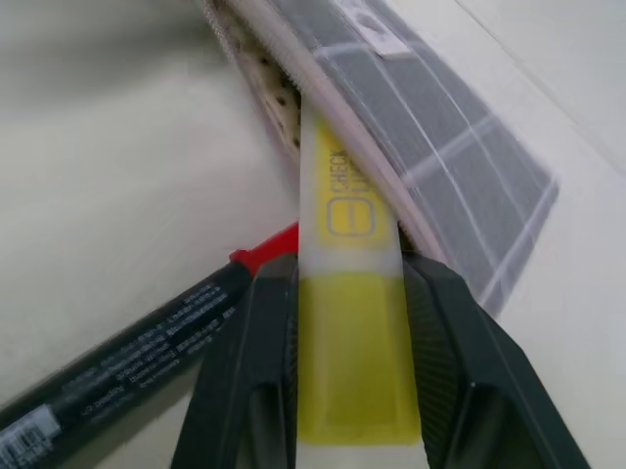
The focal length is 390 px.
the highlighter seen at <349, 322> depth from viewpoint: 8 cm.
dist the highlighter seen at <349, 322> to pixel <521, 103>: 21 cm.
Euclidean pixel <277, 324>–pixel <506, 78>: 24 cm.
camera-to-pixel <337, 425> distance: 7 cm.
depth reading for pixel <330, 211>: 10 cm.
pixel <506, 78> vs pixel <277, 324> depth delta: 17 cm.
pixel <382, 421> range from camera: 7 cm.
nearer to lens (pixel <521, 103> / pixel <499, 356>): Pixel <499, 356>.
